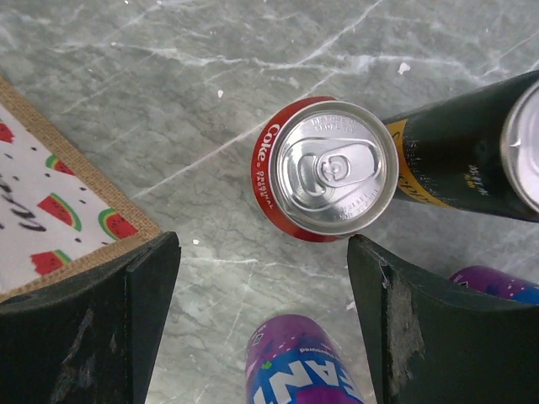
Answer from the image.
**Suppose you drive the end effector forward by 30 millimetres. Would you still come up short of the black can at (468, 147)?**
nope

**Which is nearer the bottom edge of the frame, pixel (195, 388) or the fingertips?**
pixel (195, 388)

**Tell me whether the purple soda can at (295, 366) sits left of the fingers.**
nope

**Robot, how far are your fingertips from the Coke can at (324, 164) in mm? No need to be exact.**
42 millimetres

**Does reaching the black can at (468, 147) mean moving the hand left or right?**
right

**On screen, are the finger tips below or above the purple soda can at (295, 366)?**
above

